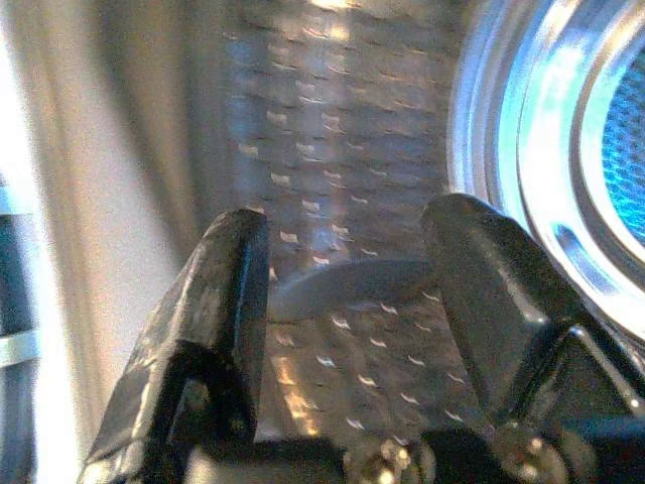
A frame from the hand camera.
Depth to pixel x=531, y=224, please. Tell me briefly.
Somewhere near 19.8 inches.
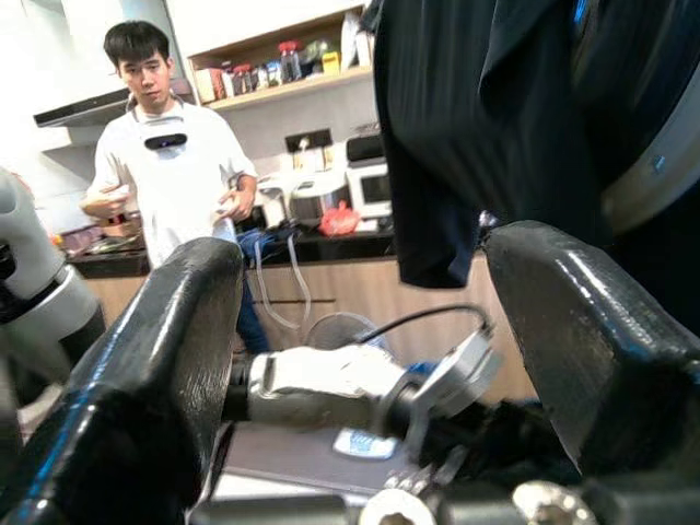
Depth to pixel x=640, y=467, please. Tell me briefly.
Somewhere near 2.4 inches.
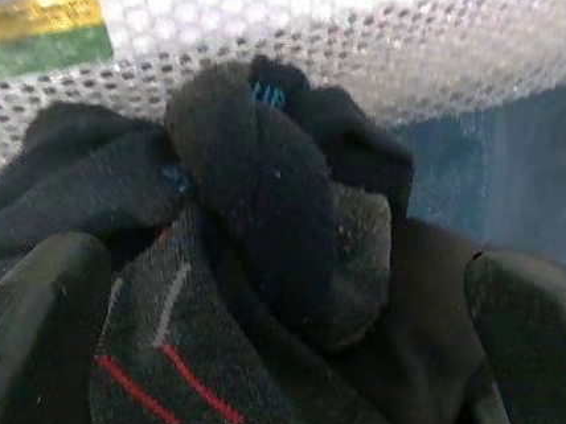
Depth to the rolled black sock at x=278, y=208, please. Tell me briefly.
Somewhere near 4.8 inches.
